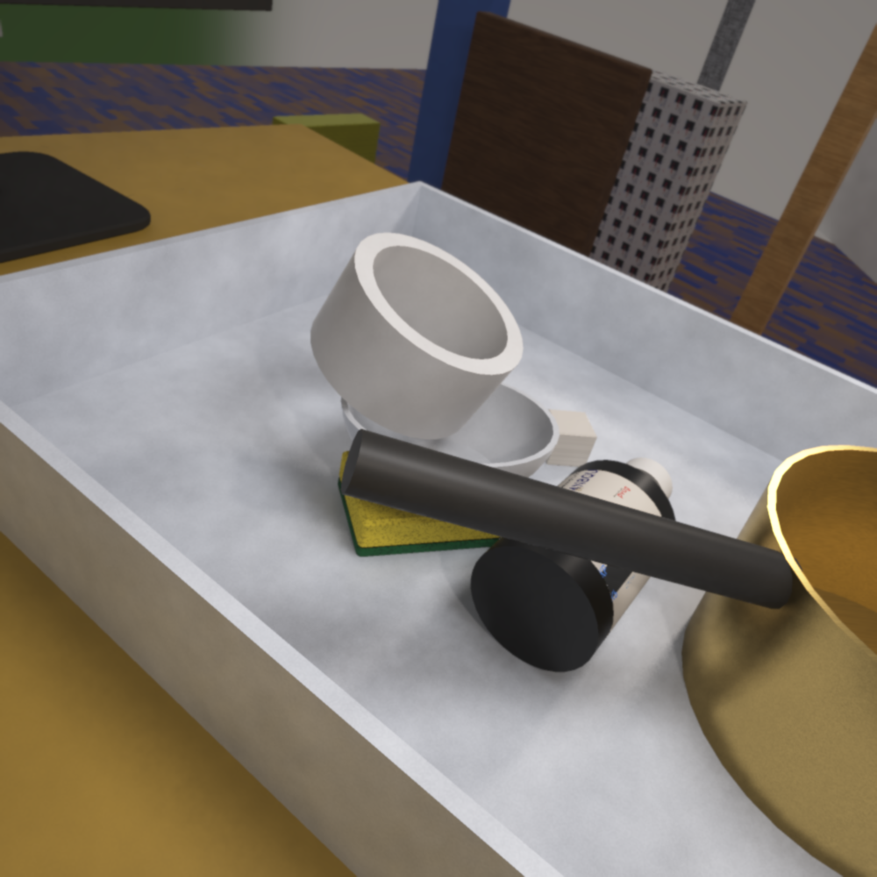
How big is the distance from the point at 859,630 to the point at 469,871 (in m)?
0.280

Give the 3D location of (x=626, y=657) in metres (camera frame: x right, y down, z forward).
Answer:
(0.088, 0.103, 0.342)

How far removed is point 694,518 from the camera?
1.429 ft

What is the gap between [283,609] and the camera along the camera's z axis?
1.064 feet

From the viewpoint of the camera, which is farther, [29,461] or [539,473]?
[539,473]

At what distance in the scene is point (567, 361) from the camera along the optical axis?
1.834ft

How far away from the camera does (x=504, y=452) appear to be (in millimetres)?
388

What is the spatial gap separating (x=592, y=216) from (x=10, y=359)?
1.516 m

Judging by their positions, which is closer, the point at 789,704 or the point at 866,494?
the point at 789,704

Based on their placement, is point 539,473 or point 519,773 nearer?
point 519,773

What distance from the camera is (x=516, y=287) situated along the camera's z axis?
57.9 cm

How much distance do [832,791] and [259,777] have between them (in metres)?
0.209

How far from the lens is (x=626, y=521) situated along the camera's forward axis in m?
0.251

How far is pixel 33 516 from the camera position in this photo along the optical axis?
0.297 meters

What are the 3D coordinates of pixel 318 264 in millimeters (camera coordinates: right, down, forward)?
(-89, -129, 541)

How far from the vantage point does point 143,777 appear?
0.848 feet

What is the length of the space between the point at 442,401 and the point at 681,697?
17.3 centimetres
